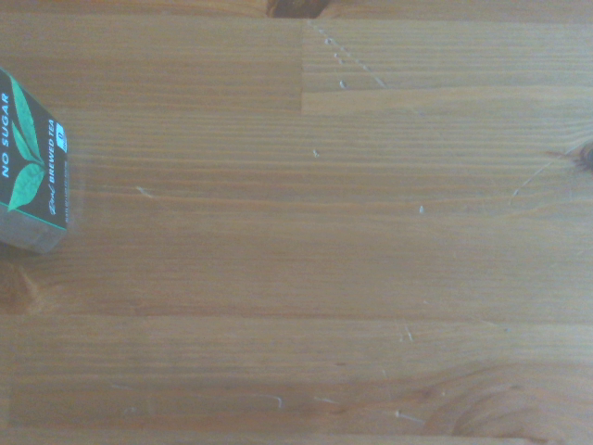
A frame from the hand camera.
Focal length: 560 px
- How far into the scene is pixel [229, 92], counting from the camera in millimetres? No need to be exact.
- About 259 millimetres
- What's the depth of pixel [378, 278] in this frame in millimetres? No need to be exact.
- About 246 millimetres
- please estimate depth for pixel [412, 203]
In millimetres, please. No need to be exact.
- About 252 millimetres
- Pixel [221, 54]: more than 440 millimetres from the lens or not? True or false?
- False
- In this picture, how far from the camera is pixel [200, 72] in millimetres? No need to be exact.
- About 260 millimetres
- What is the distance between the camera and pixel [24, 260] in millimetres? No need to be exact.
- About 247 millimetres
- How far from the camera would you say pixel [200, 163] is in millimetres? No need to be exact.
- About 254 millimetres
